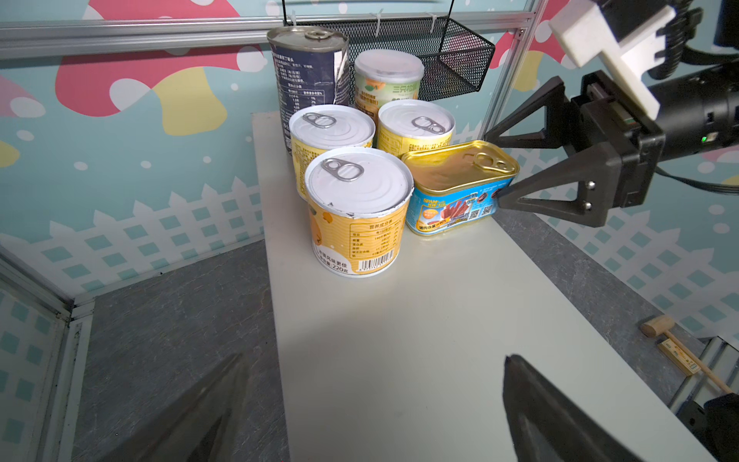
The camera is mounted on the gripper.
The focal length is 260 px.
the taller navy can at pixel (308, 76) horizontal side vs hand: Left
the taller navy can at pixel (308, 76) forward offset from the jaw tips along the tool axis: 201 millimeters
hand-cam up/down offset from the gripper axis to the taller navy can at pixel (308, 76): 94 millimeters up
